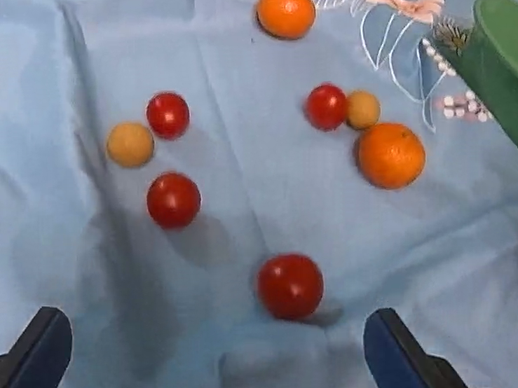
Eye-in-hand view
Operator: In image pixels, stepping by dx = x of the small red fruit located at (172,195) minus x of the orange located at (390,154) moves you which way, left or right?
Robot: Left
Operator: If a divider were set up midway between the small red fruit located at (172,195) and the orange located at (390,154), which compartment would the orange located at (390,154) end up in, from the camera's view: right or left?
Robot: Right
